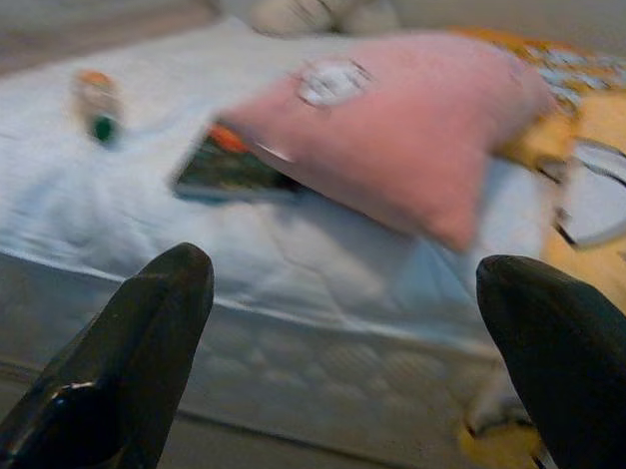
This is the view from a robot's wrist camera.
the book at pixel (221, 166) z-depth:
48.8 cm
front-most of the pink pillow at pixel (395, 124), the spot at (553, 218):
The pink pillow at pixel (395, 124)
measured depth of the spot at (369, 293):
39.9 cm
the pink pillow at pixel (395, 124) distance from the book at pixel (221, 166):
22.9 cm
dist the spot at (181, 123) to the spot at (258, 398):
40.6 cm
depth reading for the spot at (258, 398):
50.5 cm
the spot at (181, 123) camera distance:
60.5 cm
